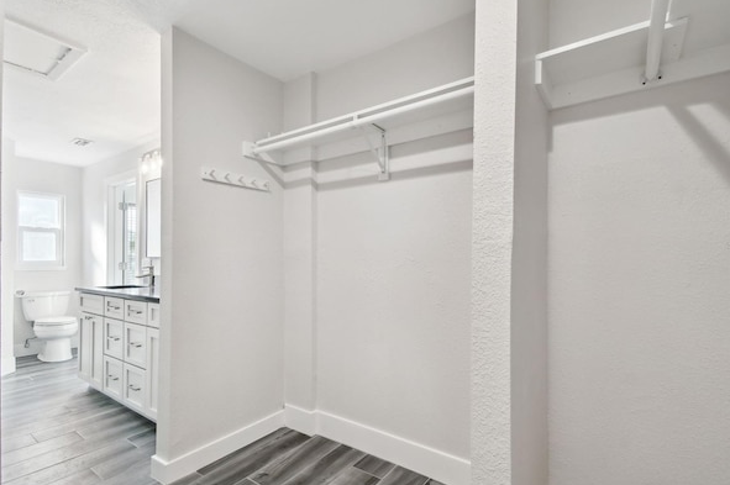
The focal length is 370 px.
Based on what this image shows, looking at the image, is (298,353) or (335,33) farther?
(298,353)

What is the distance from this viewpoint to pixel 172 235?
73.7 inches

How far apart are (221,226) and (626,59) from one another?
201cm

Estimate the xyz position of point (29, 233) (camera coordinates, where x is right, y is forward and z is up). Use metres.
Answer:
(-3.94, 4.40, 0.10)

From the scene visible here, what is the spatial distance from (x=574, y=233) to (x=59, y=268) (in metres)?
5.60

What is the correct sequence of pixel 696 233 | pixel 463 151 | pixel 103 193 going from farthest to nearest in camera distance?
1. pixel 103 193
2. pixel 463 151
3. pixel 696 233

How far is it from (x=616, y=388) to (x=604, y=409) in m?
0.10

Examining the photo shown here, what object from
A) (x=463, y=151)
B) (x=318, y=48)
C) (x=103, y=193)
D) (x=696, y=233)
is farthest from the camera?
(x=103, y=193)

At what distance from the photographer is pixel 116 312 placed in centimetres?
266

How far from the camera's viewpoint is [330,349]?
88.3 inches

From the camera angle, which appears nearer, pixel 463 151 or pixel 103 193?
pixel 463 151

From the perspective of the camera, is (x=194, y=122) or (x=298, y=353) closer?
(x=194, y=122)

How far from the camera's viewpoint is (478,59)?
40.7 inches

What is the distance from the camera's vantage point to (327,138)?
2147mm

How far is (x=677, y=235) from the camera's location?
1.27 meters

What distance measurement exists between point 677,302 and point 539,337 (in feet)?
1.59

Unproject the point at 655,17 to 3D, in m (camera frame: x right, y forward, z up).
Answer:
(0.81, 1.01, 0.63)

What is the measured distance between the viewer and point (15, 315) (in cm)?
425

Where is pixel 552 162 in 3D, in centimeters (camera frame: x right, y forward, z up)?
(79, 151, 33)

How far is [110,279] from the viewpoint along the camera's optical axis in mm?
4341

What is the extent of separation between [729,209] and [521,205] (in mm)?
773

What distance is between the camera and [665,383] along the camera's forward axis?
1.28 meters

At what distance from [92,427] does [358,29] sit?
9.70ft
